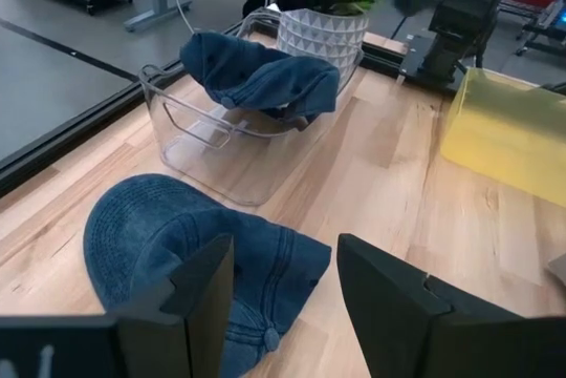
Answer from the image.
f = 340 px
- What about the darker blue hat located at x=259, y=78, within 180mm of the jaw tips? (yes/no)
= no
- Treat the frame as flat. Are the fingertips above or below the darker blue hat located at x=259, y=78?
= below
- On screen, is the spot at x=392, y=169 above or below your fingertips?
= above
